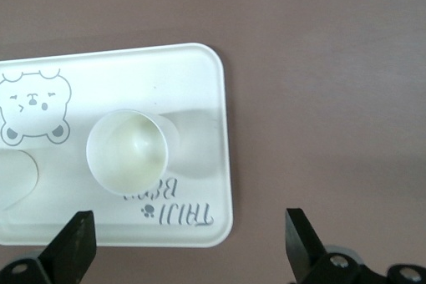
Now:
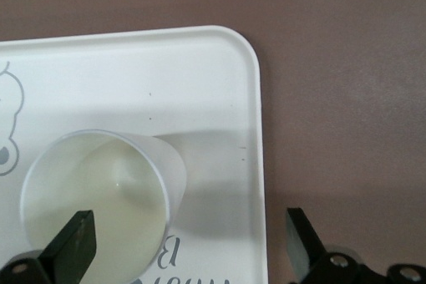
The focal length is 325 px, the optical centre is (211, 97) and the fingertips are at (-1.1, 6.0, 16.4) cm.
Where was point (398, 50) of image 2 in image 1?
[312, 55]
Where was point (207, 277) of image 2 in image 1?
[195, 202]
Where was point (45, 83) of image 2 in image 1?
[85, 82]
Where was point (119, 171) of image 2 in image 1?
[136, 137]
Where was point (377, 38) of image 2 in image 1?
[298, 47]
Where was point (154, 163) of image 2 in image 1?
[161, 130]
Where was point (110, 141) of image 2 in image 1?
[131, 118]
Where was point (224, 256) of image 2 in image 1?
[204, 189]
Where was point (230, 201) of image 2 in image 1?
[207, 154]
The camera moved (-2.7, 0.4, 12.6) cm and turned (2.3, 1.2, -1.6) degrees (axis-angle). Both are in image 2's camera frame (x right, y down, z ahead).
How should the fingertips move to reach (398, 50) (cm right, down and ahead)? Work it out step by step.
Same point in image 1: (312, 55)
Lens distortion: small
Without the rotation = (312, 55) rotated by (-2.3, -1.2, 1.6) degrees = (305, 71)
Shift in x = 305 - 398 = -93 px
Pixels from centre = 305 - 211 = 94 px
Depth = (focal length * move right - pixels from centre * move ahead) / shift = (325 * (-2.7) - 94 * 12.6) / (-93) = (-877.5 - 1184.4) / (-93) = -2061.9 / (-93) = 22.2 cm
Right of the camera = (x - centre x) * depth / focal length = (398 - 211) * 22.2 / 325 = 12.8 cm
Down from the camera = (y - centre y) * depth / focal length = (50 - 97) * 22.2 / 325 = -3.2 cm
From the fingertips = (right, down, depth) - fingertips = (12.8, -3.2, 22.2) - (-1.1, 6.0, 16.4) = (13.9, -9.2, 5.8) cm
Between the fingers? no
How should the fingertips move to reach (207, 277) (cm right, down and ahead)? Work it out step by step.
Same point in image 1: (195, 202)
Lens distortion: small
Without the rotation = (195, 202) rotated by (-2.3, -1.2, 1.6) degrees = (185, 216)
Shift in y = 216 - 277 = -61 px
Pixels from centre = 216 - 97 = 119 px
Depth = (focal length * move down - pixels from centre * move ahead) / shift = (325 * 0.4 - 119 * 12.6) / (-61) = (130 - 1499.4) / (-61) = -1369.4 / (-61) = 22.4 cm
Right of the camera = (x - centre x) * depth / focal length = (207 - 211) * 22.4 / 325 = -0.3 cm
Down from the camera = (y - centre y) * depth / focal length = (277 - 97) * 22.4 / 325 = 12.4 cm
From the fingertips = (right, down, depth) - fingertips = (-0.3, 12.4, 22.4) - (-1.1, 6.0, 16.4) = (0.8, 6.4, 6.0) cm
Between the fingers? no
